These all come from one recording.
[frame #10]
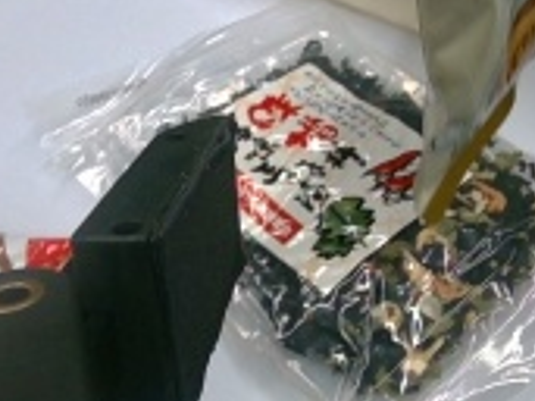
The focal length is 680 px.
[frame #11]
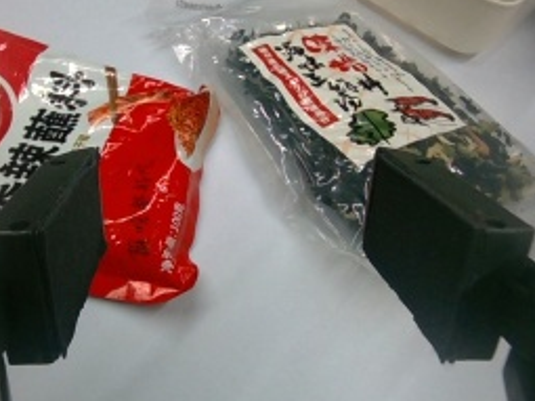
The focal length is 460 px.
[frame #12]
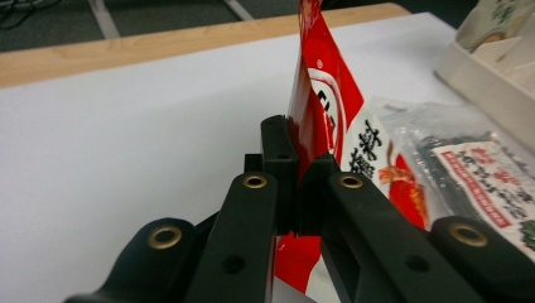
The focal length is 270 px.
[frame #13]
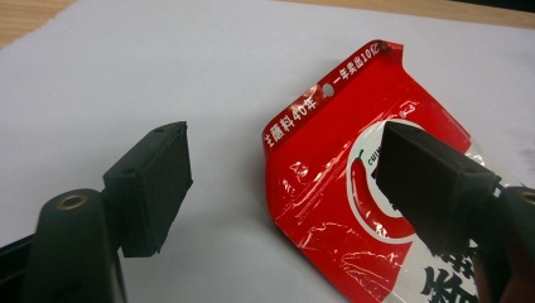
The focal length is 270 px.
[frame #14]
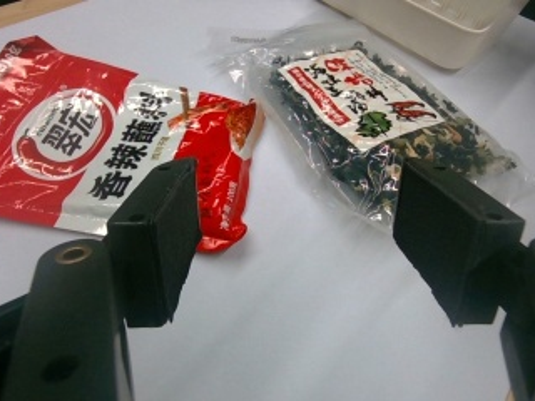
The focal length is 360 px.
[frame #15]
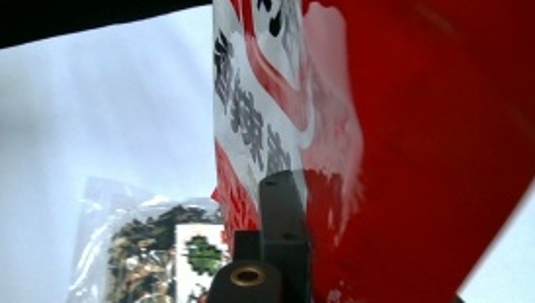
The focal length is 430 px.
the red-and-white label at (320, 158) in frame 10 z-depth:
34 cm
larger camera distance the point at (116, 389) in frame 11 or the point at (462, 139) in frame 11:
the point at (462, 139) in frame 11
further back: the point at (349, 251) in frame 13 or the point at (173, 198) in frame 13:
the point at (349, 251) in frame 13
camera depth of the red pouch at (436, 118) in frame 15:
5 cm
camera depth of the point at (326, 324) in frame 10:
28 cm
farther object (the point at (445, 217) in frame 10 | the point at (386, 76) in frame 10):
the point at (386, 76) in frame 10
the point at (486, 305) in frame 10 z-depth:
28 cm
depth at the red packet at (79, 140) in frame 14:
27 cm
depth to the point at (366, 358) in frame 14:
21 cm
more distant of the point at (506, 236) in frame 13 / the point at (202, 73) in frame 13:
the point at (202, 73) in frame 13
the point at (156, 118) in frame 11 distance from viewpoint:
25 cm
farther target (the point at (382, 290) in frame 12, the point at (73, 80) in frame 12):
the point at (73, 80) in frame 12
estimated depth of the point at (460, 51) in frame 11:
39 cm
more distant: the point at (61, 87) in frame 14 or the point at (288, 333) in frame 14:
the point at (61, 87) in frame 14
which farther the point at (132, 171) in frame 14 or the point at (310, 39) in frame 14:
the point at (310, 39) in frame 14
